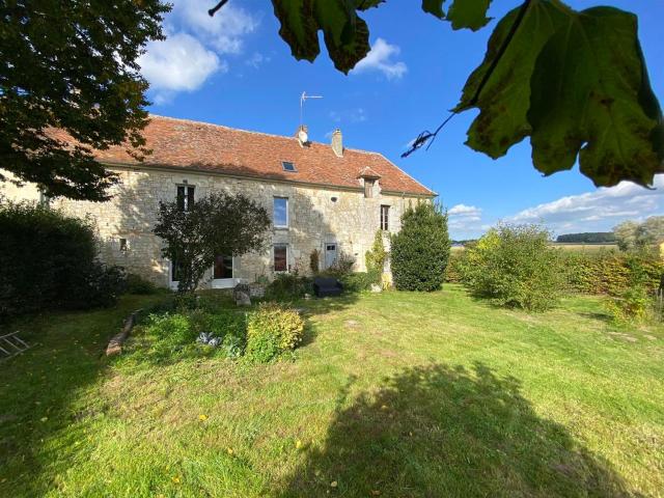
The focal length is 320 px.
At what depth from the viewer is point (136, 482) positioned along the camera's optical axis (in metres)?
2.62

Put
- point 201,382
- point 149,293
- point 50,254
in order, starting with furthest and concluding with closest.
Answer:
point 149,293 > point 50,254 > point 201,382

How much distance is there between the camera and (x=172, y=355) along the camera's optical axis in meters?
5.34

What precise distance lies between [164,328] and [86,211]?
887 centimetres

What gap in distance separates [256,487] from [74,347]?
5.34 metres

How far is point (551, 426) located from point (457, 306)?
25.4 feet

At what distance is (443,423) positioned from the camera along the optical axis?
11.6 feet

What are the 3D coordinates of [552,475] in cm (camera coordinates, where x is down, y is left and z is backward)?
(200, -195, -279)

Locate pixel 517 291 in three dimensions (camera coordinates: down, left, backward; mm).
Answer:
(1342, -5915, -10086)

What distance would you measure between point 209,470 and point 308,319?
576 cm

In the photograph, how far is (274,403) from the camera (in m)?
3.96

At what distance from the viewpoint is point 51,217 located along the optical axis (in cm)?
937

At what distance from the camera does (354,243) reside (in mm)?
17859

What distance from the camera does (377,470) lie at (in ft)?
9.25

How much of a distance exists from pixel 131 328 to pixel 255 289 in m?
5.21

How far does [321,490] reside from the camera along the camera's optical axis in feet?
8.55

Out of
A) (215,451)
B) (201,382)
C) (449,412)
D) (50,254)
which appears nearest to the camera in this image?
(215,451)

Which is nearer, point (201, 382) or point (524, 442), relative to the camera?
point (524, 442)

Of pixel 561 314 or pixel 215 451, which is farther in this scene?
pixel 561 314

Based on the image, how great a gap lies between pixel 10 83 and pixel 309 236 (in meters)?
12.5

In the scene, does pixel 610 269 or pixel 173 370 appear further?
pixel 610 269

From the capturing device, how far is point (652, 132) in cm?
39

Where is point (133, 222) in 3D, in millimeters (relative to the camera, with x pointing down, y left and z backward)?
(-1081, 8115, -12898)
